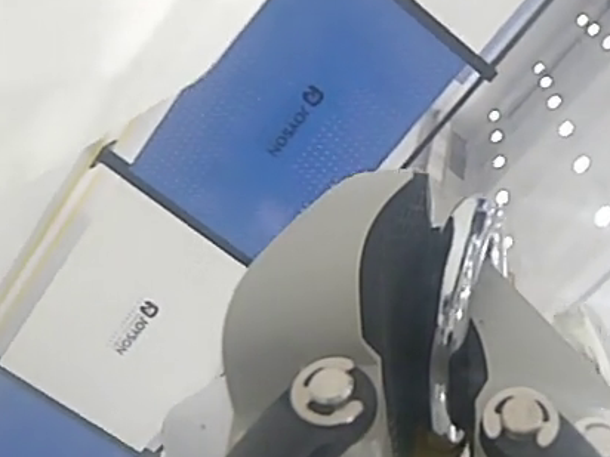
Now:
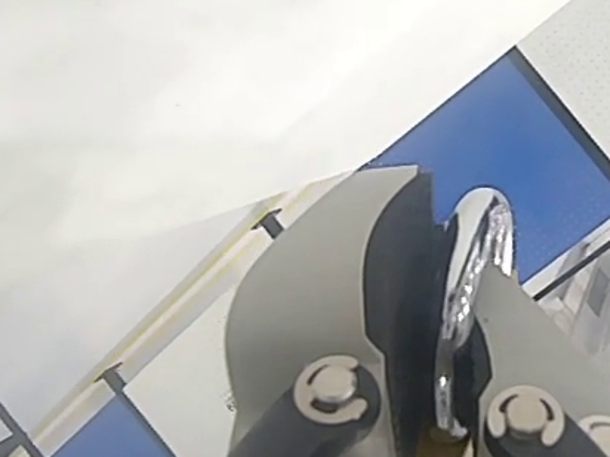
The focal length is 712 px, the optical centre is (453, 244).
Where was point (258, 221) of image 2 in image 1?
[95, 157]
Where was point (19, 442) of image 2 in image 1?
out of view
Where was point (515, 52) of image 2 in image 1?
out of view
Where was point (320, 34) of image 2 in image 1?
out of view
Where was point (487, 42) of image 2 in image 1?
out of view
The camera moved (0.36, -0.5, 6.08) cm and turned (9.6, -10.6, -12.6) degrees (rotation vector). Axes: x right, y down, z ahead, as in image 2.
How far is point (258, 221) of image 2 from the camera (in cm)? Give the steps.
Match in image 1: (95, 157)
Lens distortion: small
With the camera's turn undone = (95, 157) rotated by (-9.6, 10.6, 12.6) degrees = (263, 222)
Shift in x = 263 − 258 = 5 px, too small to triangulate
Depth by eye ≈ 380.6 cm
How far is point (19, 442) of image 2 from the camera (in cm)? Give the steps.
Match in image 1: out of view, so can't triangulate
Depth by eye ≈ 194.6 cm
